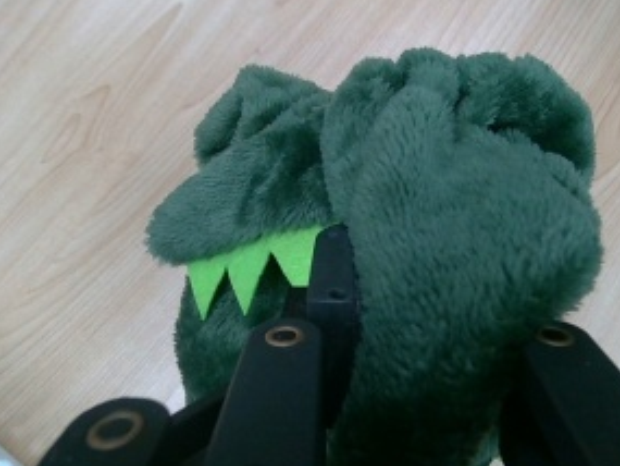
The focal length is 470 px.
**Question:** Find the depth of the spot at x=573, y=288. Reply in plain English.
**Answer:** The spot at x=573, y=288 has a depth from the camera of 7.6 centimetres.

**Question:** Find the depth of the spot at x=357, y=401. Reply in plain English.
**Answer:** The spot at x=357, y=401 has a depth from the camera of 7.9 centimetres.

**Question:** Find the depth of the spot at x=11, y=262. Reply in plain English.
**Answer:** The spot at x=11, y=262 has a depth from the camera of 27.9 centimetres.

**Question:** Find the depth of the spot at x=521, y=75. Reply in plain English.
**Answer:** The spot at x=521, y=75 has a depth from the camera of 9.9 centimetres.

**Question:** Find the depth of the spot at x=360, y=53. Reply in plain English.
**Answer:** The spot at x=360, y=53 has a depth from the camera of 29.0 centimetres.

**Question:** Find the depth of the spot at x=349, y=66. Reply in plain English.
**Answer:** The spot at x=349, y=66 has a depth from the camera of 28.9 centimetres.

